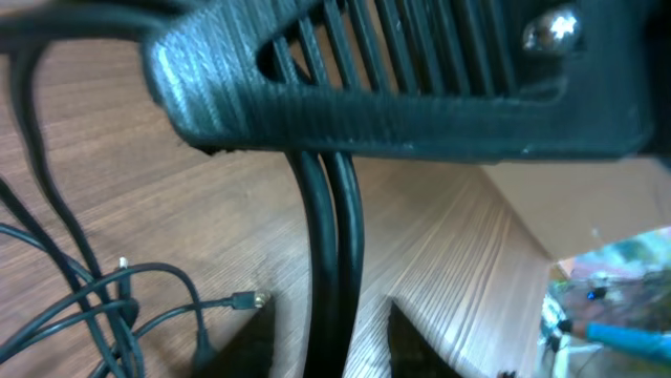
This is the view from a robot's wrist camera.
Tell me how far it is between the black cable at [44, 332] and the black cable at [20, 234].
8.0 centimeters
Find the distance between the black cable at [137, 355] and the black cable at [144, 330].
2.0 centimeters
